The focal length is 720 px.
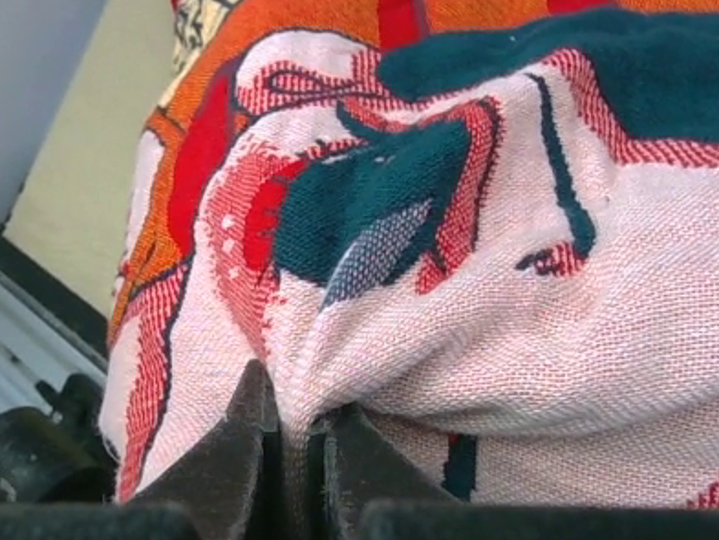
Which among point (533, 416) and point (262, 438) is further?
point (533, 416)

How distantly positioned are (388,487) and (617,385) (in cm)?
5.2

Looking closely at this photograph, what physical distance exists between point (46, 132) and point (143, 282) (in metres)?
0.55

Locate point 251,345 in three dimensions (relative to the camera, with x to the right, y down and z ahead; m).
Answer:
(-0.020, 0.014, 0.132)

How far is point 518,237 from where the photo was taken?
0.437 ft

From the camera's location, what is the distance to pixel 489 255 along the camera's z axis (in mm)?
129

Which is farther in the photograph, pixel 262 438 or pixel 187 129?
pixel 187 129

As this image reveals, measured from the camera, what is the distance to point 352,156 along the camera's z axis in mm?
143

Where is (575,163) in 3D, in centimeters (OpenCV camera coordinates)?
(4.2, -2.1, 14.6)

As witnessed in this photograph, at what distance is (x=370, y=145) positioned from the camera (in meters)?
0.15

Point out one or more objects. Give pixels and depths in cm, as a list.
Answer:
- pillowcase [436,310]: 11.9 cm

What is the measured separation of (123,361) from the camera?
16.2 centimetres

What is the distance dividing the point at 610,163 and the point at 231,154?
7.8 cm

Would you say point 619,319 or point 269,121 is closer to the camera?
point 619,319

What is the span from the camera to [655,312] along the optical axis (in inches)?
4.79

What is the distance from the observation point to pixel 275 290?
0.13m

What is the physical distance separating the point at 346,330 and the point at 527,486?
1.71 inches

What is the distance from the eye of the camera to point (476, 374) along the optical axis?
118 millimetres
